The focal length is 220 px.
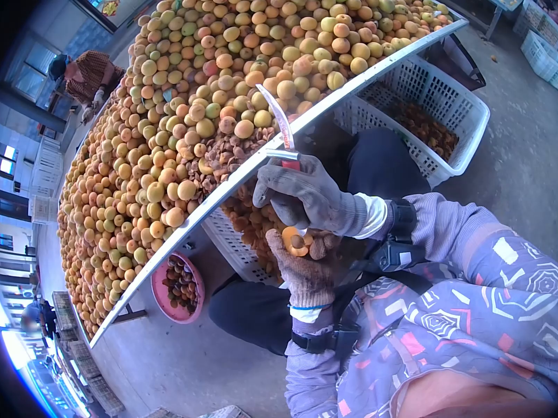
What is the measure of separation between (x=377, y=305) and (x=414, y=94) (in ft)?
2.78

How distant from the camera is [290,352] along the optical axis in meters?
0.29

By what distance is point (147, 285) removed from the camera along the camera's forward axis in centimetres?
93.9

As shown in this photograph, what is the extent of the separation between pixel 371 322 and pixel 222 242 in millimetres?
484

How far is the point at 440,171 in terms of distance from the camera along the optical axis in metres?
0.50

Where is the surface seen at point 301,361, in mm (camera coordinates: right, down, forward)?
(29, 243, 278)

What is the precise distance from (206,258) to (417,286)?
915mm

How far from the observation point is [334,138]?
2.743ft

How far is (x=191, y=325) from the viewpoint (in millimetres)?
923

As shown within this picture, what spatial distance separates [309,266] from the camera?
0.940ft

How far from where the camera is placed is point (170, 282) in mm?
922

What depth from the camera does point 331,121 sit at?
0.81 meters

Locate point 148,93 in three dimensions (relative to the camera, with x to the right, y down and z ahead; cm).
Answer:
(-39.2, -32.6, 47.3)

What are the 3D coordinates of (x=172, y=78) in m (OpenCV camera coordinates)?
(-0.310, -0.358, 0.467)

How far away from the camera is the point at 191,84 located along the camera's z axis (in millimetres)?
483
